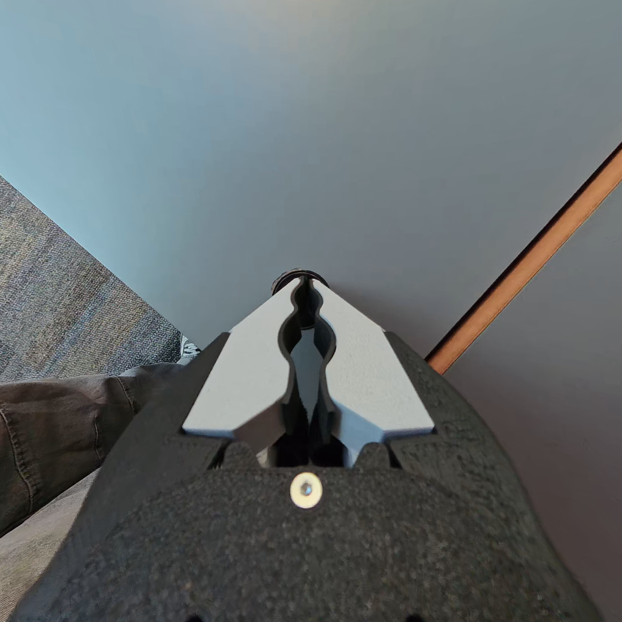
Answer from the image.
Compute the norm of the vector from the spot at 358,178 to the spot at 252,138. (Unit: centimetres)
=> 5.9
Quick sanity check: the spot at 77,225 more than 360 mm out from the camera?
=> no
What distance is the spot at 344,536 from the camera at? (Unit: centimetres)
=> 4.4
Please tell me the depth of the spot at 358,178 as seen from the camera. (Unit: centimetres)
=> 13.3
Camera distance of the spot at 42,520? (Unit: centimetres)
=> 22.7
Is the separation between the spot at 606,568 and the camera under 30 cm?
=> yes
